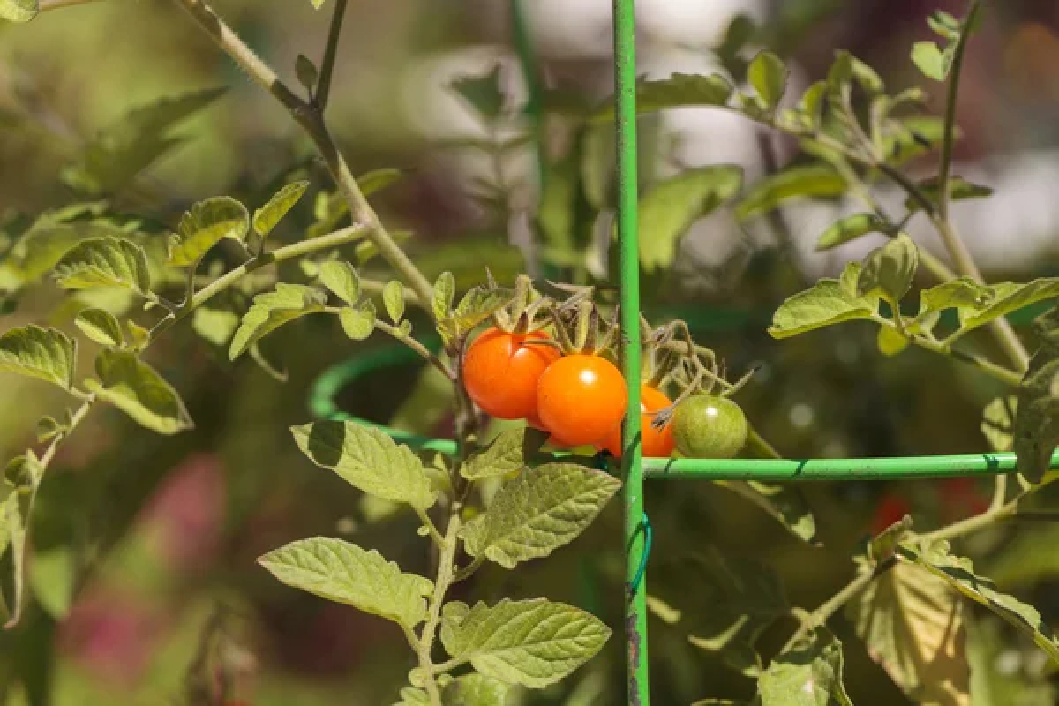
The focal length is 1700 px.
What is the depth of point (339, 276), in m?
0.483
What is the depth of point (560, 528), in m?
0.464
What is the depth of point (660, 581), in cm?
57.8
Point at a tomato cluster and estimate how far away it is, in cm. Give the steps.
Position in the image: (590, 398)
Endpoints: (463, 362), (745, 440)
Size in pixels = sqrt((745 - 463)^2 + (440 - 362)^2) = 293 px
Physical size ≈ 8.5 cm
Depth = focal length * physical size / size in pixels = 1700 * 8.5 / 293 = 49.3 cm
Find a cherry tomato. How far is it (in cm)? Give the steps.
Position in the image: (507, 371)
Endpoints: (486, 412), (528, 332)
Size in pixels = sqrt((528 - 486)^2 + (412 - 332)^2) = 90 px
Physical size ≈ 2.6 cm
Depth = focal length * physical size / size in pixels = 1700 * 2.6 / 90 = 49.1 cm
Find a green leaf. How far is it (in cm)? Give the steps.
Position in the image: (352, 578)
Endpoints: (262, 556), (426, 602)
Size in pixels = sqrt((426 - 262)^2 + (602 - 556)^2) = 170 px
Physical size ≈ 4.6 cm
Depth = focal length * physical size / size in pixels = 1700 * 4.6 / 170 = 46.0 cm
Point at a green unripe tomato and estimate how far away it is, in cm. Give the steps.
Position in the image: (708, 428)
Endpoints: (673, 424), (745, 431)
Size in pixels = sqrt((745 - 673)^2 + (431 - 424)^2) = 72 px
Physical size ≈ 2.1 cm
Depth = focal length * physical size / size in pixels = 1700 * 2.1 / 72 = 49.6 cm
